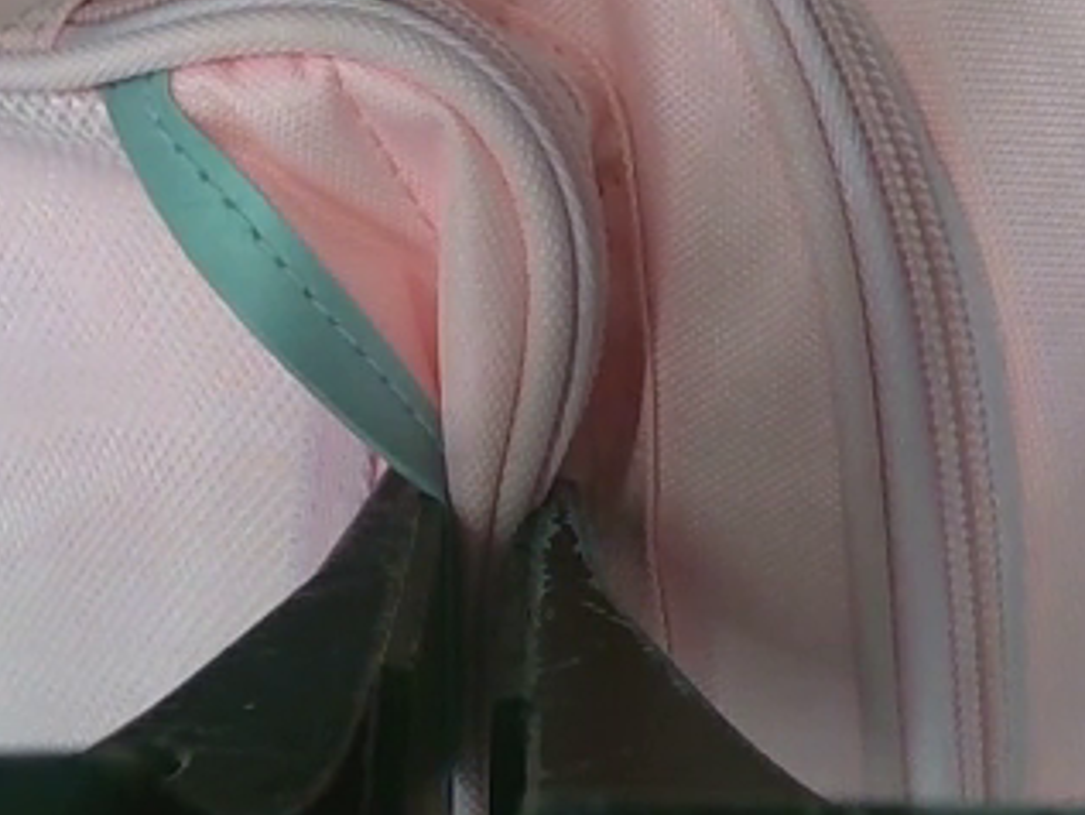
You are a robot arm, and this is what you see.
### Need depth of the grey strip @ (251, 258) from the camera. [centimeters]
14 cm

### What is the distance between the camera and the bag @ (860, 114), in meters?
0.14 m

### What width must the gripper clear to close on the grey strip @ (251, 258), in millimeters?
10 mm

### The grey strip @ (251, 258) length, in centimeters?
6 cm

